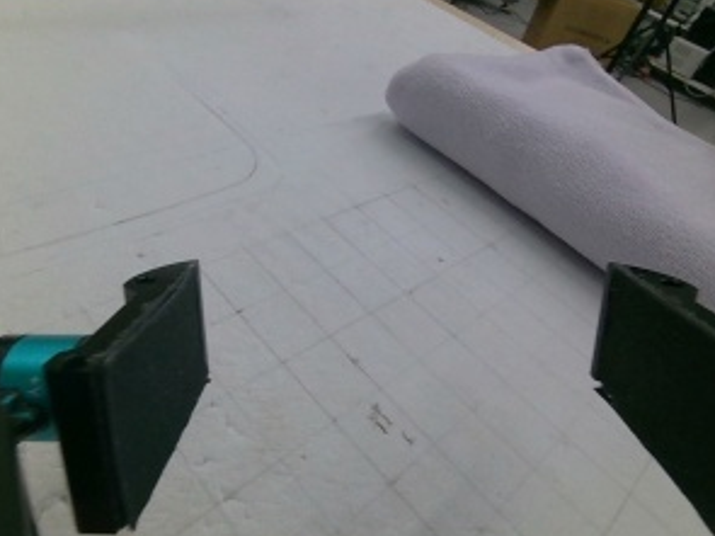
<question>By how much does the camera's distance to point (592, 192) exceed its distance to point (231, 260)? Answer in inches. Digits only.</question>
<answer>1.6</answer>
<question>Say whether point (170, 212) is located less than 5.1 inches from the camera that shot this.</question>
<answer>No</answer>
<question>Estimate the camera's range to point (180, 362). Answer in inches. Digits only.</question>
<answer>3.4</answer>
<question>Need the closer of point (396, 437) and point (568, 103) to the camera.</question>
<answer>point (396, 437)</answer>
<question>What depth would a depth sensor at the camera report for point (532, 345)? Answer in inches. Digits only.</question>
<answer>7.7</answer>
